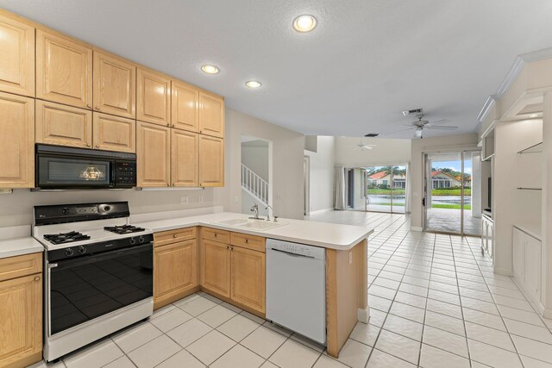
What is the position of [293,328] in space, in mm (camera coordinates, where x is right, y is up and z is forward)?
(157, -1287, 2057)

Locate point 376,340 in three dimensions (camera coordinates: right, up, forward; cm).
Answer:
(90, -140, 206)

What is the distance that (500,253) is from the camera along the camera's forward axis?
3.60 meters

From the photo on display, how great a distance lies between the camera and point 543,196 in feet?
8.18

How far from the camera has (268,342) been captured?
203 centimetres

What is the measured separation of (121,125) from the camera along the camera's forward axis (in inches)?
97.0

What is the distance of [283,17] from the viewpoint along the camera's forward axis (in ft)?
6.08

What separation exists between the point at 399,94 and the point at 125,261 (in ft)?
13.2

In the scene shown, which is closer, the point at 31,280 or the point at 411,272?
the point at 31,280

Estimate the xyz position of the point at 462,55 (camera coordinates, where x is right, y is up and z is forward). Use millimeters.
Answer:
(1926, 1326, 2389)

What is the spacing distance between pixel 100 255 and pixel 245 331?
1.46m

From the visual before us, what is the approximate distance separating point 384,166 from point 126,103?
10.6m

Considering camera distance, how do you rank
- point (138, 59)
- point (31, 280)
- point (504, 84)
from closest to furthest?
1. point (31, 280)
2. point (138, 59)
3. point (504, 84)

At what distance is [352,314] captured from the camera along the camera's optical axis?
2193 mm

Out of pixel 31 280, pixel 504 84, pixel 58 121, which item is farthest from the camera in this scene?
pixel 504 84

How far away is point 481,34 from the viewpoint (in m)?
2.03

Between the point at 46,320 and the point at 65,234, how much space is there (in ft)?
2.19

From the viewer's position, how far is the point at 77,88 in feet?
7.09

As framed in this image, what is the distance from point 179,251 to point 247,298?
0.95 meters

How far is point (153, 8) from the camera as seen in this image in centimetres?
176

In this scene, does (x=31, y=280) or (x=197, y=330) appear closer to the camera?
(x=31, y=280)

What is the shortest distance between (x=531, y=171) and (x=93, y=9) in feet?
18.1

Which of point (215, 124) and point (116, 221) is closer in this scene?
point (116, 221)
